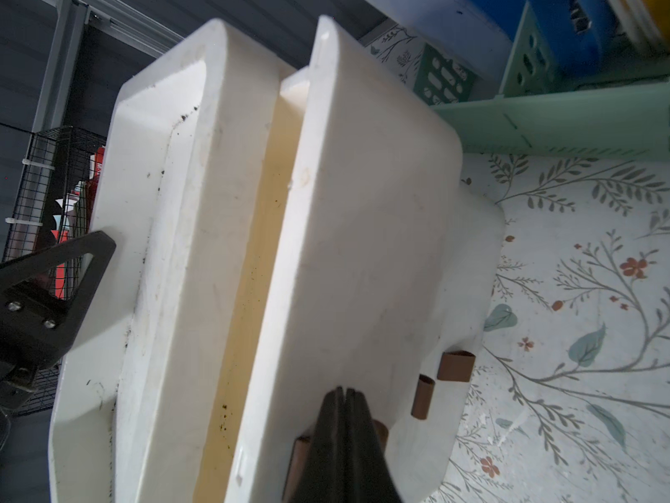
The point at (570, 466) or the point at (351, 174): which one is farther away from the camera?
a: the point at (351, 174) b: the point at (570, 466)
b: the point at (570, 466)
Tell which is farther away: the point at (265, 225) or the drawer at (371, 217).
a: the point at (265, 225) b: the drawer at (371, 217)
a: the point at (265, 225)
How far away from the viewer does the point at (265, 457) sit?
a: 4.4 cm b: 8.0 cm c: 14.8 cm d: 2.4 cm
b: 8.0 cm
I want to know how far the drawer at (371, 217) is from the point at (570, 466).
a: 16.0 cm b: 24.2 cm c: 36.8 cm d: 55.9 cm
b: 24.2 cm
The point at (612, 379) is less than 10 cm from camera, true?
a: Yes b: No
b: No
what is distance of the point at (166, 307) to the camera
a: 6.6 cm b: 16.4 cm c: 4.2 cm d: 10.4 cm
d: 10.4 cm
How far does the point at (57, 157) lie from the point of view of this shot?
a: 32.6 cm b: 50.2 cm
b: 50.2 cm
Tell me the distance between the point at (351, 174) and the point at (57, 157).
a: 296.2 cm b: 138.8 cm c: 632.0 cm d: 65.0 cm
d: 65.0 cm
